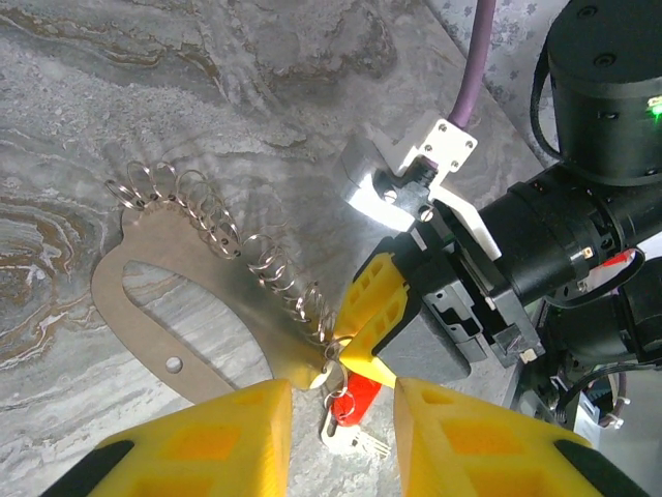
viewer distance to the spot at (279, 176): 11.3 inches
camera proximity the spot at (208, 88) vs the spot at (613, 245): the spot at (613, 245)
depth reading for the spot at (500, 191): 18.5 inches
